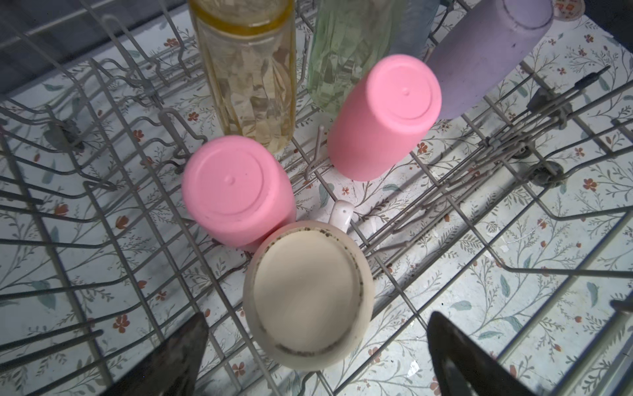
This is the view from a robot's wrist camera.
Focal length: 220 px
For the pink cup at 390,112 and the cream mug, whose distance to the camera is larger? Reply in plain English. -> The pink cup lies farther out.
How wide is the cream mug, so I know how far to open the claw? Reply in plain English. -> roughly 8 cm
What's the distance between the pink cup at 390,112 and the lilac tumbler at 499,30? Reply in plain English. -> The distance is about 12 cm.
